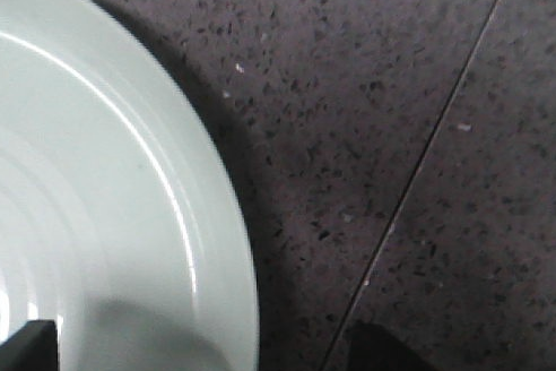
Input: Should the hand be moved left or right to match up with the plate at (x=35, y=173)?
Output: Hmm, left.
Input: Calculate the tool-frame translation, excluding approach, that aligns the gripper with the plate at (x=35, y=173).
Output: It's 4.7 cm to the left and 2.8 cm up.
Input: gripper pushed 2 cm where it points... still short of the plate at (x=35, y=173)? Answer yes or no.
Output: Yes.
